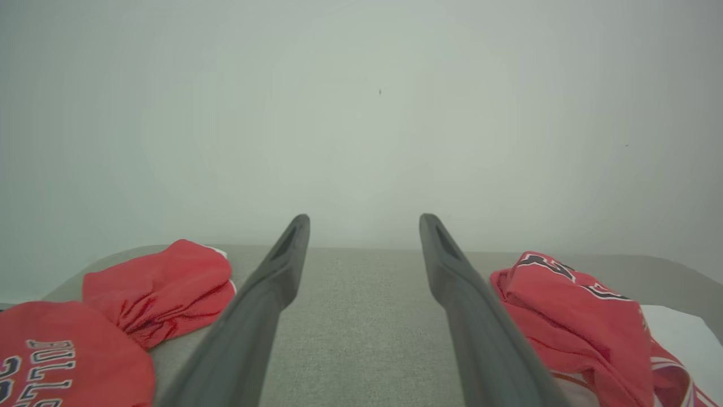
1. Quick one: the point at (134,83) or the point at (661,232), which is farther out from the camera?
the point at (661,232)
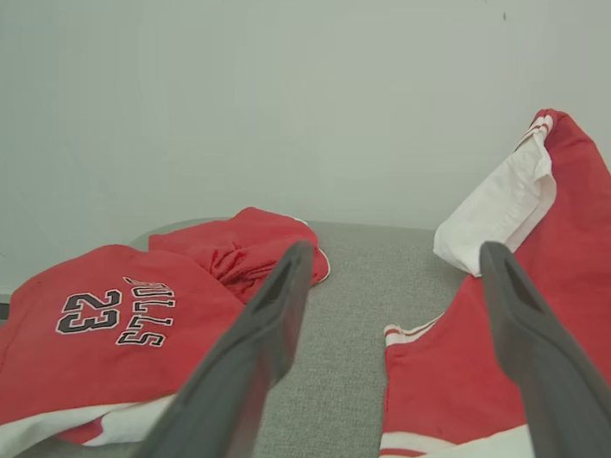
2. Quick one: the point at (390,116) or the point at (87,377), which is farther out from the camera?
the point at (390,116)
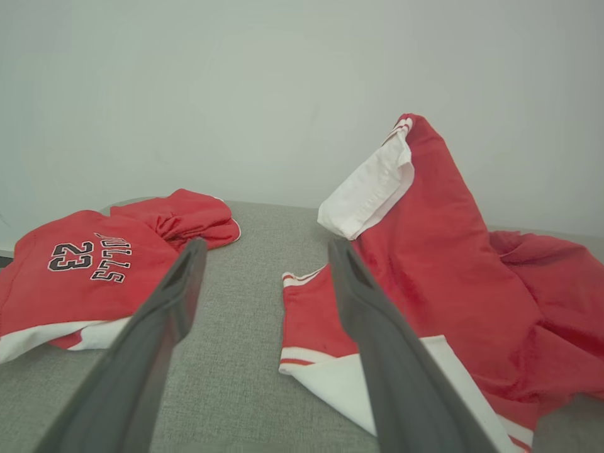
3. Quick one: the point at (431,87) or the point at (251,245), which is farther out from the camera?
the point at (431,87)
